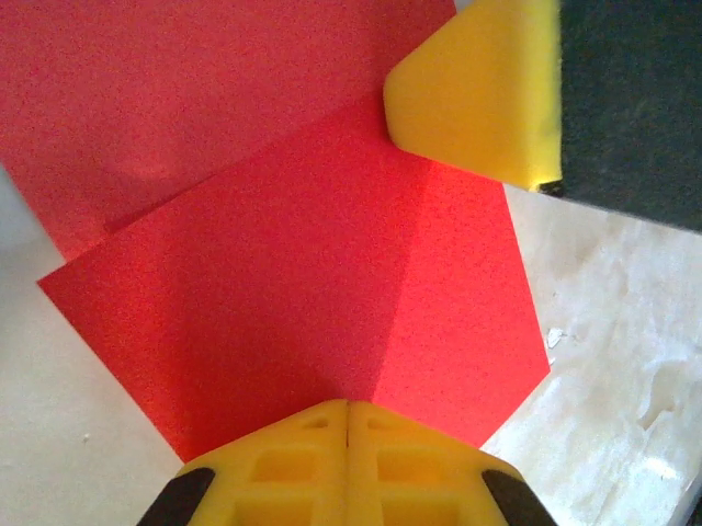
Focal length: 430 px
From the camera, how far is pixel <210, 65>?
The camera is 2.9 in from pixel <210, 65>.
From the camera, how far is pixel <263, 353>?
The camera is 3.2 in from pixel <263, 353>.
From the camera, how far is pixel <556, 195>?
The camera is 2.6 in from pixel <556, 195>.
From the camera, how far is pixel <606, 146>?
The camera is 2.4 in from pixel <606, 146>.
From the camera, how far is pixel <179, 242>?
The camera is 2.8 in from pixel <179, 242>.
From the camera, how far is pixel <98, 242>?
The camera is 2.6 in from pixel <98, 242>.
